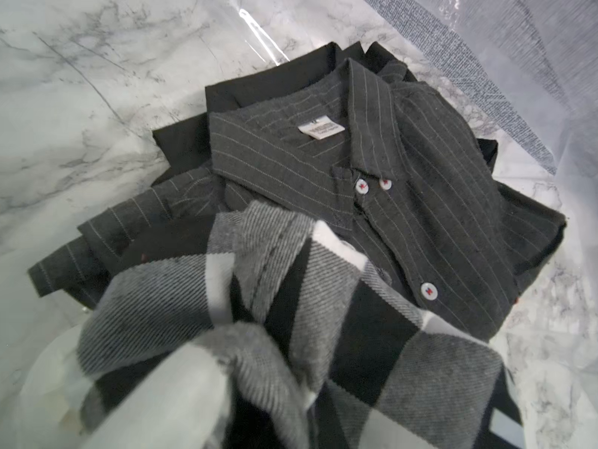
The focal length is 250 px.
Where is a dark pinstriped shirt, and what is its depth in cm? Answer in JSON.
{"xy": [450, 231], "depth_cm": 17.5}
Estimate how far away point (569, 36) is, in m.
0.306
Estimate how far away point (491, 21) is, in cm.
34.4
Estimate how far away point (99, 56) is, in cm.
20.1
